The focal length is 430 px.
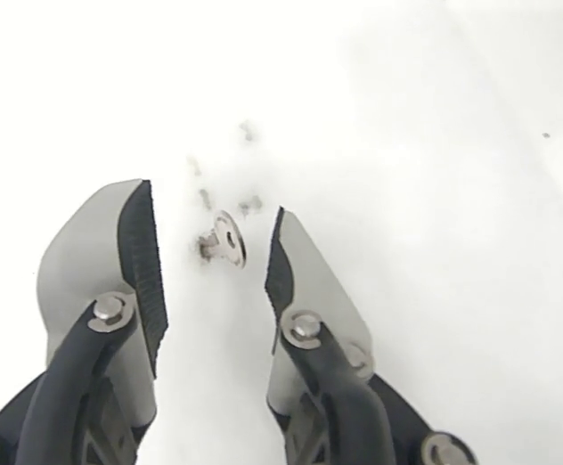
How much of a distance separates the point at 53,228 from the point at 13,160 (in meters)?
0.041

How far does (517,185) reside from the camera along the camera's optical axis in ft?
0.458

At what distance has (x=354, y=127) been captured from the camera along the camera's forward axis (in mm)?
150

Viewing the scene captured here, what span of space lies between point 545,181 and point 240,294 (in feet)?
0.338

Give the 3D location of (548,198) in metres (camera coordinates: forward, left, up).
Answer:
(0.138, -0.080, 0.010)

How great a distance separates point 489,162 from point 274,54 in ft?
0.269

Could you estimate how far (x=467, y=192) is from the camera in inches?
5.59

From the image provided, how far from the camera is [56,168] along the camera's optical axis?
17.4 centimetres

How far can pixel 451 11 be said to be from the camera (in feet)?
0.484

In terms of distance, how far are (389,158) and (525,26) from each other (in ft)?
0.194

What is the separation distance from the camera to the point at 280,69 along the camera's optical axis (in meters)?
0.157

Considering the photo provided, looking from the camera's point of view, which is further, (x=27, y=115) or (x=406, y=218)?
(x=27, y=115)

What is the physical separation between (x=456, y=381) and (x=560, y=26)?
0.116m

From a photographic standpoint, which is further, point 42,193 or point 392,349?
point 42,193

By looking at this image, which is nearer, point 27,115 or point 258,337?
point 258,337

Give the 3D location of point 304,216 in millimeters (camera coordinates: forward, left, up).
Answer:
(151, -8, 5)

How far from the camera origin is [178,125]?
0.536ft

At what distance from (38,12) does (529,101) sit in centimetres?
20.8

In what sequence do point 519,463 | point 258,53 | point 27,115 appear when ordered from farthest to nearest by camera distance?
1. point 27,115
2. point 258,53
3. point 519,463

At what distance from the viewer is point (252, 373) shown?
0.492 feet

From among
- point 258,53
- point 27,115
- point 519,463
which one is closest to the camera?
point 519,463

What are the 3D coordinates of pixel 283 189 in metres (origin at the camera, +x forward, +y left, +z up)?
(0.153, -0.001, 0.015)

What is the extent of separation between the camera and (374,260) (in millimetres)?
145
